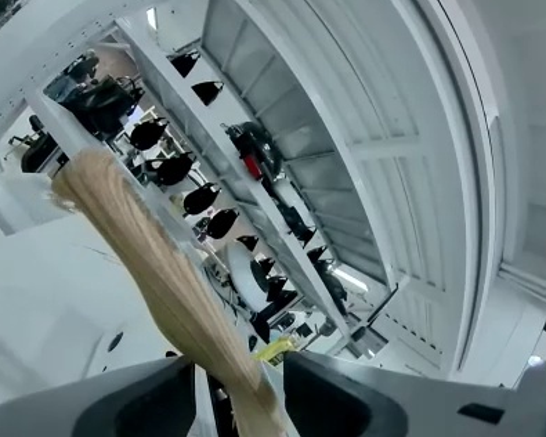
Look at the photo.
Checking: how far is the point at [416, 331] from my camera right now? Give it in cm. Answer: Roughly 341.3 cm.
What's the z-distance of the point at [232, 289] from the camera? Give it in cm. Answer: The point at [232, 289] sits about 90.3 cm away.
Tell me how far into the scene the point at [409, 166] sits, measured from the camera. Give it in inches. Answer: 74.6 in.
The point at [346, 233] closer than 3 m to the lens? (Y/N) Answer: Y
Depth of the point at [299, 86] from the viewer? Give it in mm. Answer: Its depth is about 843 mm.
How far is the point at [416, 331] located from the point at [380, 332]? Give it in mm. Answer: Just about 816 mm.
